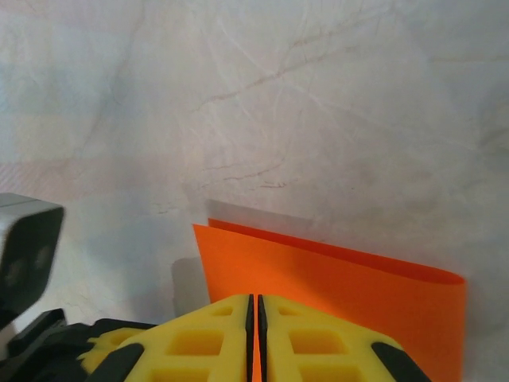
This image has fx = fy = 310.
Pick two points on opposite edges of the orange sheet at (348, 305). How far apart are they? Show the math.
Actual size ≈ 9.9 cm
Edges: (205, 273), (463, 331)
Size in pixels = sqrt((463 - 205)^2 + (331 - 273)^2) = 264 px
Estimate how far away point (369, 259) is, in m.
0.092
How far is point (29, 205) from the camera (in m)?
0.119
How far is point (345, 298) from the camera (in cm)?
9.8
